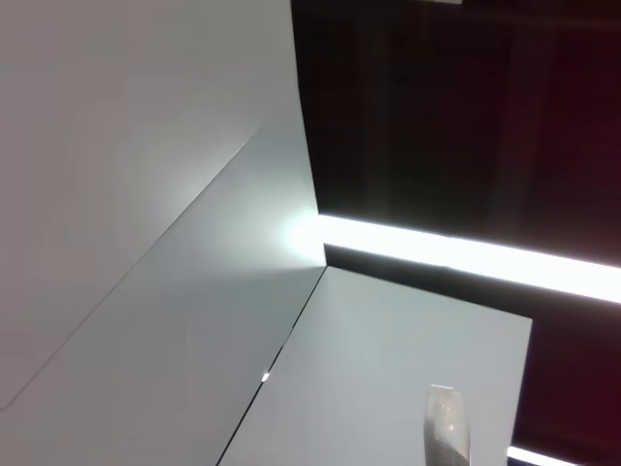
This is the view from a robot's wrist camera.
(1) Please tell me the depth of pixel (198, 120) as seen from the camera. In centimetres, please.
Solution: The depth is 74.8 cm.
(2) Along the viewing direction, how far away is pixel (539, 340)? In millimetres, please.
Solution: I'd estimate 3347 mm.
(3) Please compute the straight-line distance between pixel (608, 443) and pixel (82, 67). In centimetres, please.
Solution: Around 404.5 cm.
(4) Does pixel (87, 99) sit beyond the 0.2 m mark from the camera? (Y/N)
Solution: Y
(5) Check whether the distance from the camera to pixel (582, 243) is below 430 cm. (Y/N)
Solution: Y
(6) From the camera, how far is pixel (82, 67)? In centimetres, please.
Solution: The depth is 55.5 cm.
